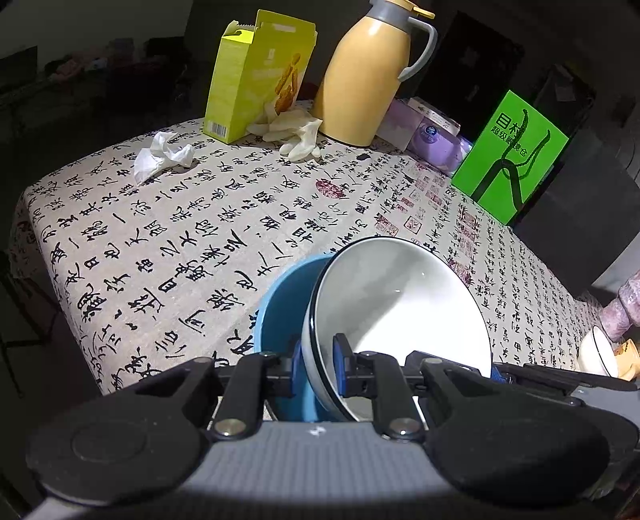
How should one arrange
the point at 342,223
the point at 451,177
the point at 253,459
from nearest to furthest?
the point at 253,459
the point at 342,223
the point at 451,177

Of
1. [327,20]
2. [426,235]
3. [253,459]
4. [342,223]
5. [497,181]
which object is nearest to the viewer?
[253,459]

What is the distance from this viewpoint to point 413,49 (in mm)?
436

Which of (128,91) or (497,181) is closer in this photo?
(497,181)

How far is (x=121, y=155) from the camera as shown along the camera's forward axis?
0.989ft

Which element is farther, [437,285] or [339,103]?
[339,103]

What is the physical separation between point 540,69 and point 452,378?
4.796 meters

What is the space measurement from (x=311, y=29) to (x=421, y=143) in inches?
14.75

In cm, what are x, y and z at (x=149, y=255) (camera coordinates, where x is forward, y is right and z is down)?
(23.2, -14.9, -1.0)

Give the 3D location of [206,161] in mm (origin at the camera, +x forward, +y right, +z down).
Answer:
(349, -145, -134)

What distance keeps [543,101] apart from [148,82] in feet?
11.279

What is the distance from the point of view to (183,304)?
0.216 meters

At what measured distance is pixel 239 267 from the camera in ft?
0.859

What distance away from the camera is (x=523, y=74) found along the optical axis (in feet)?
9.164

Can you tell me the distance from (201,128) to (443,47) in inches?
175.85

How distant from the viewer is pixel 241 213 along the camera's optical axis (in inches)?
12.12

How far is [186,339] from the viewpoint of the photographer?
19.9cm

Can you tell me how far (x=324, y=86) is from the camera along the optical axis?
0.493m

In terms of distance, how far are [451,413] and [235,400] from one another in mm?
55

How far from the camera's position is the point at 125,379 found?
16.6 cm

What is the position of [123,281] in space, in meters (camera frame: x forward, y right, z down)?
(0.206, -0.160, 0.012)

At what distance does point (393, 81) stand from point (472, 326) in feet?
1.543

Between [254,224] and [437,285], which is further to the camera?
[254,224]
